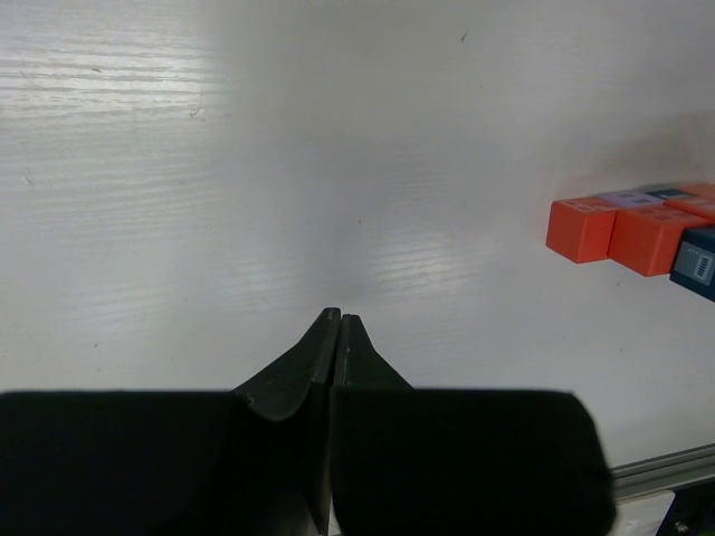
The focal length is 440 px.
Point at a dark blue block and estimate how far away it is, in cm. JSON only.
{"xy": [694, 268], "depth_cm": 21.5}
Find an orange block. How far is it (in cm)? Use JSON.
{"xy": [646, 233], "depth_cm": 22.6}
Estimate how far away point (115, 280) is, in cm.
22.1
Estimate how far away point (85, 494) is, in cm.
3.0
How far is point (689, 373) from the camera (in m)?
0.37
